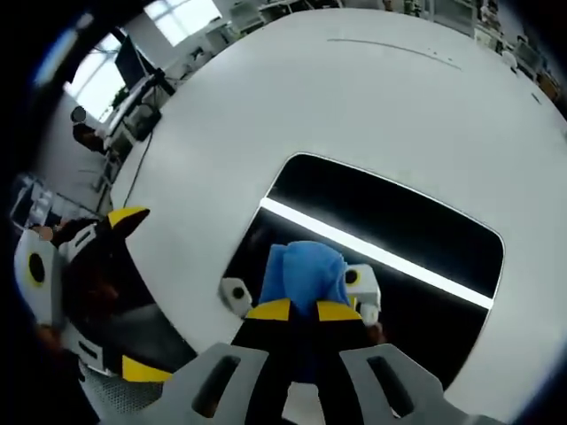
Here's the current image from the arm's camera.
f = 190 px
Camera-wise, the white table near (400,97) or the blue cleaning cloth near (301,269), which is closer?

Pretty sure it's the blue cleaning cloth.

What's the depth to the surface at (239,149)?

20.8 centimeters, roughly.

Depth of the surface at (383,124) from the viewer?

I'd estimate 16.5 centimeters.

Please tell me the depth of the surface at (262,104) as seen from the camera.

Maybe 22.9 centimeters.

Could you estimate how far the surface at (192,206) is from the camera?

20.1 centimeters, roughly.

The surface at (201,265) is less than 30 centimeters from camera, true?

Yes

